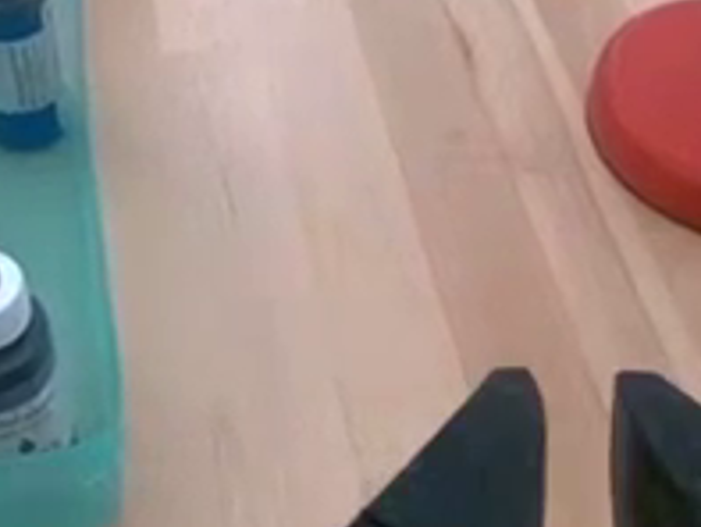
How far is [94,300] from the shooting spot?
0.441 metres

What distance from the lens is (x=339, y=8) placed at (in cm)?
57.5

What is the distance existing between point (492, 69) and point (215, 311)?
0.193 meters

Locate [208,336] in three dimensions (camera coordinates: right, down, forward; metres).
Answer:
(-0.051, 0.027, 0.437)

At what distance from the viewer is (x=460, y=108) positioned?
1.733 ft

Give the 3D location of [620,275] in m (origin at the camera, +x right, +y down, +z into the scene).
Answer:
(0.110, 0.005, 0.464)

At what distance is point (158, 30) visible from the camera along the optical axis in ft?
1.828

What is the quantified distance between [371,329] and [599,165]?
0.140 meters

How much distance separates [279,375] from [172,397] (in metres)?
0.038

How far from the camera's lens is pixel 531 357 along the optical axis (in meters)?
0.434

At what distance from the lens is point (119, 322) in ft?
1.442

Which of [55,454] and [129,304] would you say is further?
[129,304]

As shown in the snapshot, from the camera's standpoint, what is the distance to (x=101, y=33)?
55.3 centimetres

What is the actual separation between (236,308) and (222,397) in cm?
4.1

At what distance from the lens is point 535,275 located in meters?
0.462

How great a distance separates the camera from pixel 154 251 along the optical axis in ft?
1.520

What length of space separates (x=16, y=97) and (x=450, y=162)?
0.179 metres

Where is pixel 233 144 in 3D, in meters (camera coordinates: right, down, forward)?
(-0.049, -0.051, 0.507)

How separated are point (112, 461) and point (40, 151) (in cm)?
19.4
